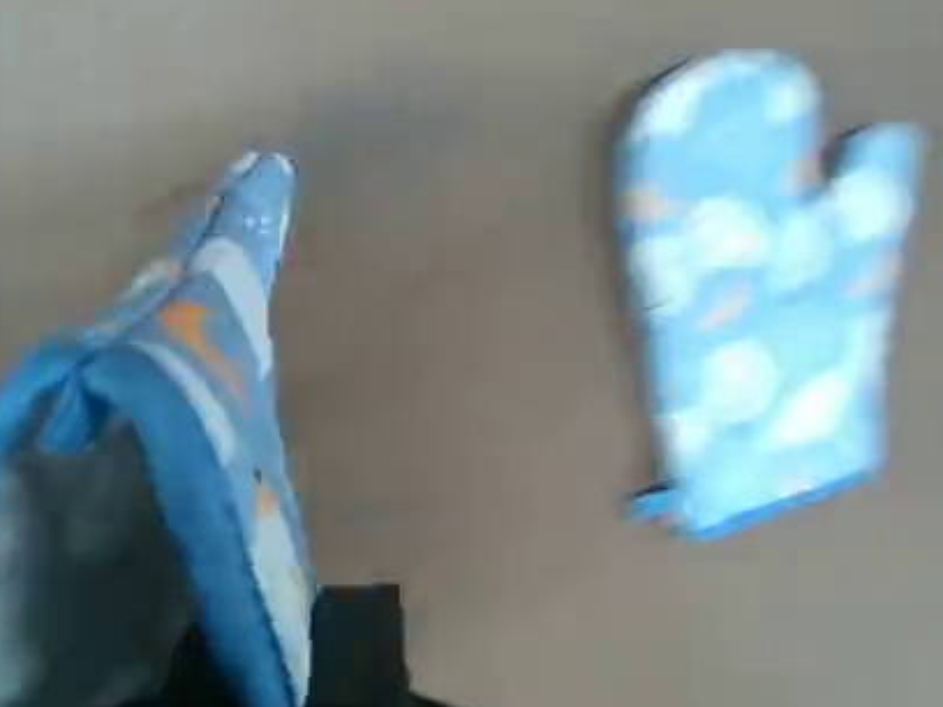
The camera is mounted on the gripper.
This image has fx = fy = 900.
### Checking: how far is the oven mitt at (761, 262) from my camera right now, in centimeters?
46.8

### What is the longest dimension of the oven mitt at (761, 262), in centimeters?
25.8

